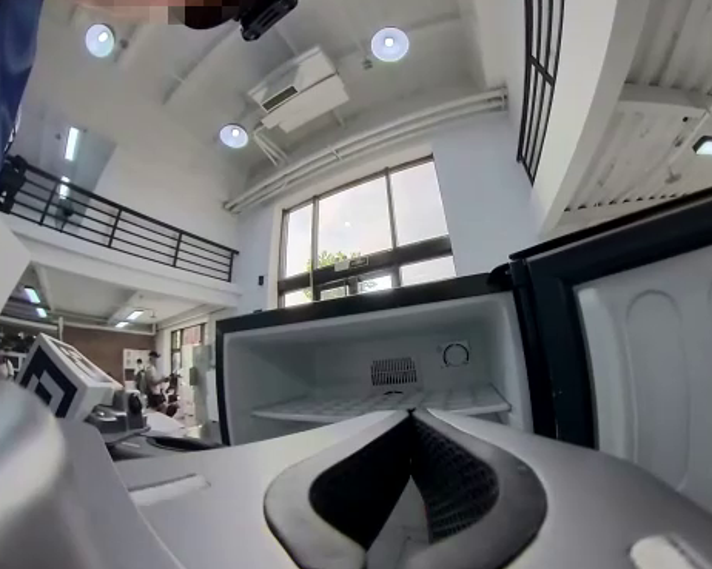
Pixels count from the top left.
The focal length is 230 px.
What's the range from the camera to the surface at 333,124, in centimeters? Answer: Looks like 422.7 cm.
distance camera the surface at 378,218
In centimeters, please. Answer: I'd say 405.3 cm.
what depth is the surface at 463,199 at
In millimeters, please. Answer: I'd estimate 3048 mm.
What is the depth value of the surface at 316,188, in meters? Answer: 4.813 m, roughly.
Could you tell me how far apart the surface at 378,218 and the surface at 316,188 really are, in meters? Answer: That's roughly 1.654 m.
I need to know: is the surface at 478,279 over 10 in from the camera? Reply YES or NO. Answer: NO
